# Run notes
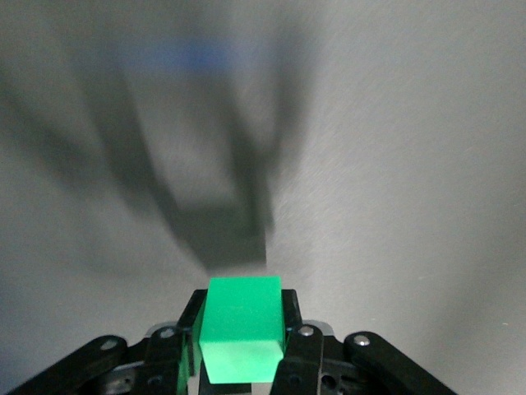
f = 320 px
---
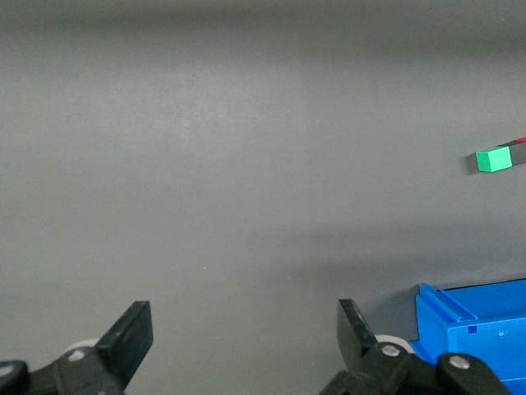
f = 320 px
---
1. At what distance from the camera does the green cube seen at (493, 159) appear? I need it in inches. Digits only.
20.8
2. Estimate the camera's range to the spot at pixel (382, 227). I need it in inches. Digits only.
23.0
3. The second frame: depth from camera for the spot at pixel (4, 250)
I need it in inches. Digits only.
23.7
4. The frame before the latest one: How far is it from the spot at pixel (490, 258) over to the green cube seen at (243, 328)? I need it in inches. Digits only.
6.3
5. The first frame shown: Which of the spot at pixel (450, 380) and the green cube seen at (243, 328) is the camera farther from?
spot at pixel (450, 380)
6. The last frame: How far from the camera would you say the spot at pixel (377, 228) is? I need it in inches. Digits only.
23.0
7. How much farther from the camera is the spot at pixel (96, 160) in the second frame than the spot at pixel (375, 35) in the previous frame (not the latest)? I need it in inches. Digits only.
18.1
